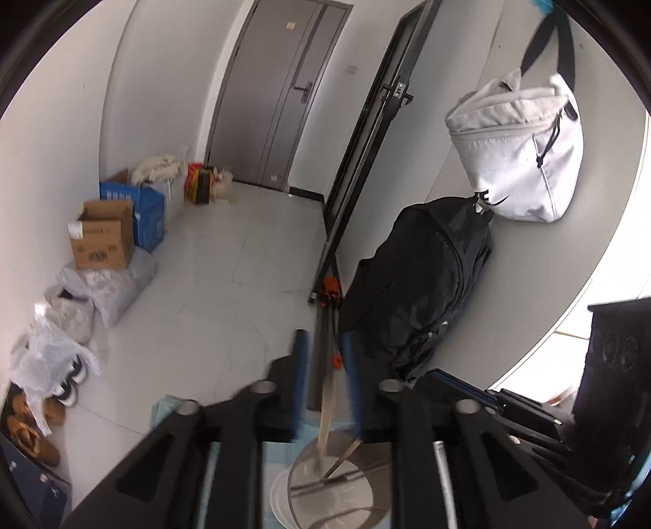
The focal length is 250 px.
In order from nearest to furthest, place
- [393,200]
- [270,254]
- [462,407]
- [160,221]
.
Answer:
1. [462,407]
2. [393,200]
3. [160,221]
4. [270,254]

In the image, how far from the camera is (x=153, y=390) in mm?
591

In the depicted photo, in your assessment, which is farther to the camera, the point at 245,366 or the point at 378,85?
the point at 378,85

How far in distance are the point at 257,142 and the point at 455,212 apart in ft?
6.802

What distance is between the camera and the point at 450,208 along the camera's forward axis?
16.66 inches

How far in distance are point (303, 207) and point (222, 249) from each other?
39.82 inches

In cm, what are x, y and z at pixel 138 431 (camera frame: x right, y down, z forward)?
(-53.5, 44.2, 46.6)

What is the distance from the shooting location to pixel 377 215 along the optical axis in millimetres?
1003

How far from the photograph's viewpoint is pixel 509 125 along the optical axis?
7.58 inches

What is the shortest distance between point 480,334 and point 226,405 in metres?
0.460

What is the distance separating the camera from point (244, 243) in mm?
1383

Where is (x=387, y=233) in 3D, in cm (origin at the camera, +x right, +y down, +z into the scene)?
(23.2, -16.4, 90.0)

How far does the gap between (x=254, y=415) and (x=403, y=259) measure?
442 millimetres

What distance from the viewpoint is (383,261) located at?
1.728 ft

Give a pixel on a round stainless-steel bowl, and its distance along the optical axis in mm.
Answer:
(338,484), 158 mm

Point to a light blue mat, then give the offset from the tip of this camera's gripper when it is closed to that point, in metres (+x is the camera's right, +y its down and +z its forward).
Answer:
[163,407], offset (-0.224, 0.145, 0.130)

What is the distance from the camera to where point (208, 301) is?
0.963 metres

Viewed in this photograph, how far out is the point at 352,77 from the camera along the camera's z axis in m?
1.621

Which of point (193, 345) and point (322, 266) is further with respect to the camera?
point (322, 266)
